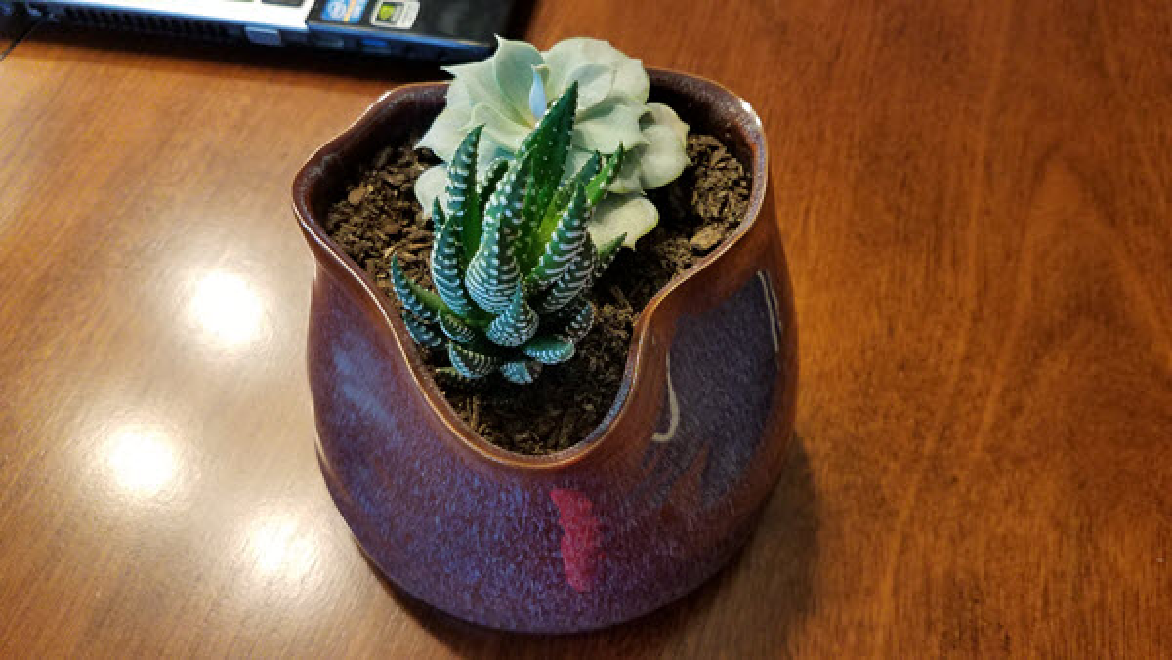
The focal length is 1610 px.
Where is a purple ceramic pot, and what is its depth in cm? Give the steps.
Location: (590, 489)
Edges: (321, 446), (794, 391)
Size in pixels = √((794 − 321)² + (446 − 391)²) = 476 px
Real size ≈ 11.9 cm
Distance from the camera = focal length × real size ÷ size in pixels = 1610 × 11.9 ÷ 476 = 40.2 cm
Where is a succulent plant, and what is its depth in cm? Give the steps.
Location: (512, 254)
Edges: (465, 375), (575, 82)
Size in pixels = √((575 − 465)² + (375 − 82)²) = 313 px
Real size ≈ 7.5 cm
Distance from the camera = focal length × real size ÷ size in pixels = 1610 × 7.5 ÷ 313 = 38.6 cm
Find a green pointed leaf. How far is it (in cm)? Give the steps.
Location: (547, 157)
Edges: (526, 235), (571, 84)
Size in pixels = √((571 − 526)² + (235 − 84)²) = 158 px
Real size ≈ 3.8 cm
Distance from the camera = focal length × real size ÷ size in pixels = 1610 × 3.8 ÷ 158 = 38.7 cm
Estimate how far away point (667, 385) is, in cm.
39.0
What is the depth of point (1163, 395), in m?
0.501
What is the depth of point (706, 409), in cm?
40.2
